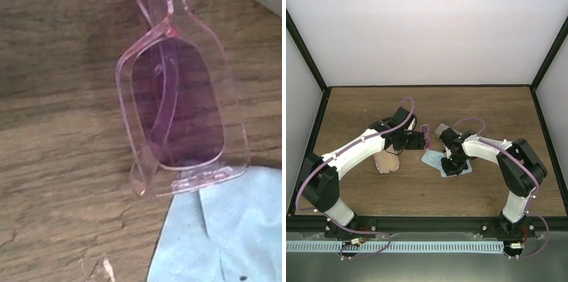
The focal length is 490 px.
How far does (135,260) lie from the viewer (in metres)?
0.210

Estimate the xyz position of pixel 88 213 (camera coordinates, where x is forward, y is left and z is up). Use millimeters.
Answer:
(208, 22, -31)

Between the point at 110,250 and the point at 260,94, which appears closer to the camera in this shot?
the point at 110,250

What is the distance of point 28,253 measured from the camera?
20.1 cm

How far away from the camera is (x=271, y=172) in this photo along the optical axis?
0.221 metres

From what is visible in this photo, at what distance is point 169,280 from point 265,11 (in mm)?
134

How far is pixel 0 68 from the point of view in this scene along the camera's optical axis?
0.205m

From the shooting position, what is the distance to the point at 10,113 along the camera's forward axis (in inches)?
8.05

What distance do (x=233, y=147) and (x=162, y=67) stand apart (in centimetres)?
4.6

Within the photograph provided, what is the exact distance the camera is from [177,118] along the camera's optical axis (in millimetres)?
207

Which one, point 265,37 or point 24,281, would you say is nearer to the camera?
point 24,281

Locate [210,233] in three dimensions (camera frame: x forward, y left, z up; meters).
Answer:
(0.215, -0.032, -0.042)

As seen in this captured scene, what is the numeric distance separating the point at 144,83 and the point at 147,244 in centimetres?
7.0

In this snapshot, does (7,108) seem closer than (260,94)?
Yes

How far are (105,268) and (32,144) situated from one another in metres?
0.061

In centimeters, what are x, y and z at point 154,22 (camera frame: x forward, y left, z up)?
(21.1, -0.6, 4.9)

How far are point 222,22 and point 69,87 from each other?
0.076 m

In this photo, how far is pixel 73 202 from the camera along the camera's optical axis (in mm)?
207

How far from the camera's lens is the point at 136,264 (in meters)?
0.210

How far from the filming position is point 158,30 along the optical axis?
0.635 ft

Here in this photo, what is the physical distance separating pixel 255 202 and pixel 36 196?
0.317 feet
